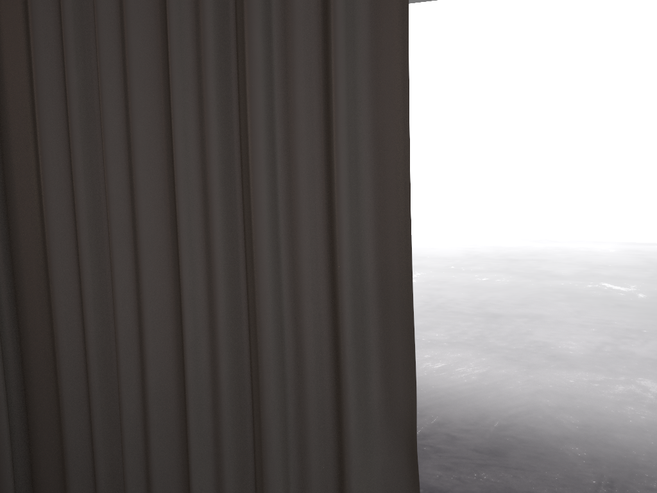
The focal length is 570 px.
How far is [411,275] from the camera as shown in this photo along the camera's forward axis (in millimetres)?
617

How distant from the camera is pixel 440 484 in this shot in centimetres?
179

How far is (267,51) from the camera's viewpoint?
2.20 feet

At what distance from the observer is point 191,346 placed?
2.46 ft

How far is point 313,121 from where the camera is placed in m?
0.67

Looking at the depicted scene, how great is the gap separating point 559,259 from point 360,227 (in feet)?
18.1

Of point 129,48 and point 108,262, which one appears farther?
point 108,262

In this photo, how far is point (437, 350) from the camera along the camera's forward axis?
9.96 ft

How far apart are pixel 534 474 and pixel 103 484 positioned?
1480 millimetres

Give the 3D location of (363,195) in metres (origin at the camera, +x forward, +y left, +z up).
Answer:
(0.65, -0.04, 0.03)

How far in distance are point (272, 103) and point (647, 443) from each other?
2036 mm

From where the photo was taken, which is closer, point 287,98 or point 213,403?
point 287,98

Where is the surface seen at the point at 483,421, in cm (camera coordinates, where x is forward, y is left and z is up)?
(222, -60, -79)

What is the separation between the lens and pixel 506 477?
1.83m

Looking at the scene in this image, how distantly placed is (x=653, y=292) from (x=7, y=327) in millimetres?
4443

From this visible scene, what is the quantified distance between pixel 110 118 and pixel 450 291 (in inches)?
153

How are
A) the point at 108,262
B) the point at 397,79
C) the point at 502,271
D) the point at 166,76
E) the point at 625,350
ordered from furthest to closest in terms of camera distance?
the point at 502,271, the point at 625,350, the point at 108,262, the point at 166,76, the point at 397,79

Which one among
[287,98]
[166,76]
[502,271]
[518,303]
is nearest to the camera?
[287,98]

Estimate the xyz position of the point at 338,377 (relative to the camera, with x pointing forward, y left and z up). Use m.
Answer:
(0.69, -0.01, -0.19)

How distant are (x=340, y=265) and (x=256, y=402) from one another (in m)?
0.23

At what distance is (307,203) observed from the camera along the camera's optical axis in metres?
0.68

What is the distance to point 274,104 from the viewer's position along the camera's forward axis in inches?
26.8

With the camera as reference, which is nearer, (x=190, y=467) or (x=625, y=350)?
(x=190, y=467)
